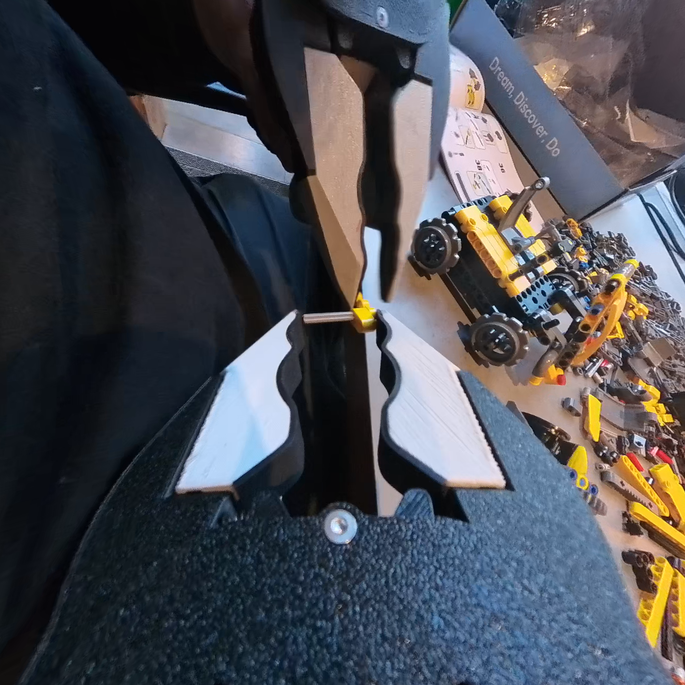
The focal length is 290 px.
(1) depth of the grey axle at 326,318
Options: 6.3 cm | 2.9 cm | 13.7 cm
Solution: 13.7 cm
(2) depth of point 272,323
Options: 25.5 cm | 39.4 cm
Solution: 25.5 cm
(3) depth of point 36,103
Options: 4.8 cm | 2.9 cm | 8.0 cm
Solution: 8.0 cm
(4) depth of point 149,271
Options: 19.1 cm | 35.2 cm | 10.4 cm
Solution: 10.4 cm
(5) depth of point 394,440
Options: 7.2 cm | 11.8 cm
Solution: 7.2 cm
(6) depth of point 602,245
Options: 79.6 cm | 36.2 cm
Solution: 36.2 cm
